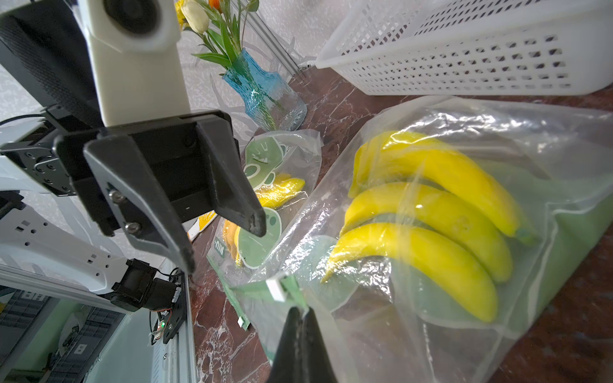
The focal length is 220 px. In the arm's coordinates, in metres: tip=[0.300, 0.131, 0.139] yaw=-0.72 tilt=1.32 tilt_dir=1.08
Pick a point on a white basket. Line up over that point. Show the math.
White basket: at (413, 47)
Going straight down, the gripper lands at: (416, 360)
Error right in the picture ≈ 0.109 m
Error up in the picture ≈ 0.199 m
Picture right, in the arm's axes = (cos(yaw), sin(yaw)) = (cos(-0.72), sin(-0.72)) = (0.752, -0.659)
Picture up, in the arm's axes = (-sin(yaw), cos(yaw)) = (0.659, 0.752)
Move = error right × picture right + error up × picture up = 0.109 × (0.752, -0.659) + 0.199 × (0.659, 0.752) = (0.213, 0.078) m
New position = tip + move = (0.300, 0.131) + (0.213, 0.078) = (0.513, 0.209) m
Distance to move = √(0.213² + 0.078²) = 0.227 m
Lined up before moving (within 0.02 m)? 0.227 ≥ 0.02, so no
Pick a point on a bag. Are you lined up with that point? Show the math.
Bag: at (465, 188)
Going straight down, the gripper lands at: (416, 360)
Error right in the picture ≈ 0.084 m
Error up in the picture ≈ 0.080 m
Picture right, in the arm's axes = (cos(yaw), sin(yaw)) = (cos(-0.72), sin(-0.72)) = (0.752, -0.659)
Picture up, in the arm's axes = (-sin(yaw), cos(yaw)) = (0.659, 0.752)
Move = error right × picture right + error up × picture up = 0.084 × (0.752, -0.659) + 0.080 × (0.659, 0.752) = (0.116, 0.005) m
New position = tip + move = (0.300, 0.131) + (0.116, 0.005) = (0.416, 0.136) m
Distance to move = √(0.116² + 0.005²) = 0.116 m
Lined up (within 0.02 m)? 0.116 ≥ 0.02, so no
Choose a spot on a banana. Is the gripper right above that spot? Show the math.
Banana: at (413, 245)
Going straight down, the gripper lands at: (416, 360)
Error right in the picture ≈ 0.038 m
Error up in the picture ≈ 0.058 m
Picture right, in the arm's axes = (cos(yaw), sin(yaw)) = (cos(-0.72), sin(-0.72)) = (0.752, -0.659)
Picture up, in the arm's axes = (-sin(yaw), cos(yaw)) = (0.659, 0.752)
Move = error right × picture right + error up × picture up = 0.038 × (0.752, -0.659) + 0.058 × (0.659, 0.752) = (0.067, 0.019) m
New position = tip + move = (0.300, 0.131) + (0.067, 0.019) = (0.367, 0.150) m
Distance to move = √(0.067² + 0.019²) = 0.070 m
Lined up (within 0.02 m)? 0.070 ≥ 0.02, so no
